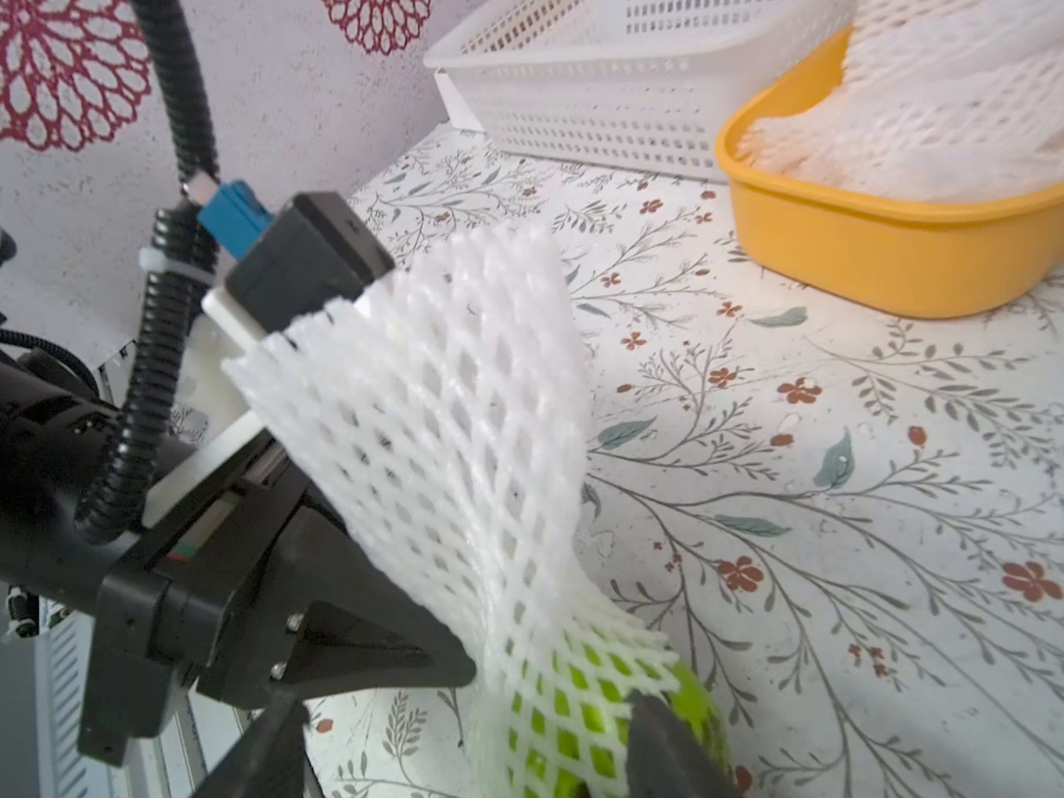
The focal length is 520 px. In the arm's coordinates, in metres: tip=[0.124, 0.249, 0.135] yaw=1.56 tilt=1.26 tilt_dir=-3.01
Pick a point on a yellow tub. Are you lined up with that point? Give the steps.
Yellow tub: pixel (923, 260)
Spot straight below the gripper: (541, 783)
Error right in the picture ≈ 0.174 m
Error up in the picture ≈ 0.179 m
Picture right, in the arm's axes = (cos(yaw), sin(yaw)) = (cos(1.56), sin(1.56)) = (0.011, 1.000)
Picture up, in the arm's axes = (-sin(yaw), cos(yaw)) = (-1.000, 0.011)
Move = error right * picture right + error up * picture up = 0.174 * (0.011, 1.000) + 0.179 * (-1.000, 0.011) = (-0.177, 0.176) m
Goal = tip + move = (0.124, 0.249) + (-0.177, 0.176) = (-0.053, 0.425) m
Length of the move = sqrt((-0.177)^2 + 0.176^2) = 0.250 m
Lined up (within 0.02 m)? 0.250 >= 0.02, so no
